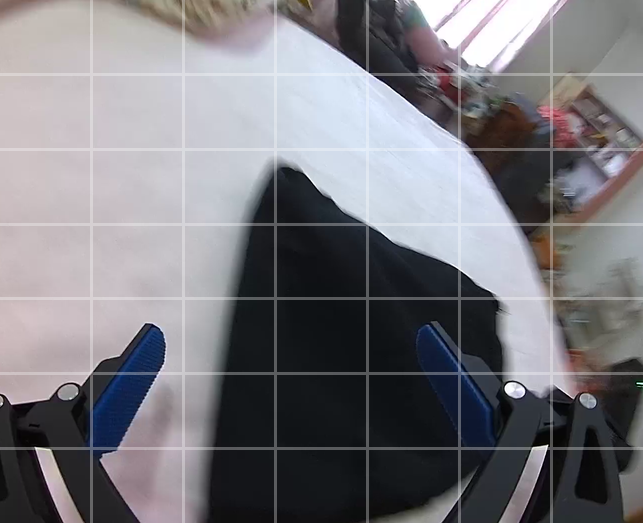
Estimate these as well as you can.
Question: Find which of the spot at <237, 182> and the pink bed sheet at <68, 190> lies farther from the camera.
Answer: The spot at <237, 182>.

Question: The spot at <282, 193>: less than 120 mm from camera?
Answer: Nope.

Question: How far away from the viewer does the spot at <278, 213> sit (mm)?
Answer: 224 mm.

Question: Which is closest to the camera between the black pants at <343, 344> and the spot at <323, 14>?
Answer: The black pants at <343, 344>.

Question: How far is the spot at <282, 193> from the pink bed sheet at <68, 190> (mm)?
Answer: 159 mm.

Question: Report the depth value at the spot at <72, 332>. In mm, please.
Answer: 112 mm.

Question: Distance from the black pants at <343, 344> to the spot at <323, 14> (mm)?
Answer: 2345 mm.

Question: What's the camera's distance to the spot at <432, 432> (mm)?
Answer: 186 mm.

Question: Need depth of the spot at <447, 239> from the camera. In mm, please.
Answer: 491 mm.

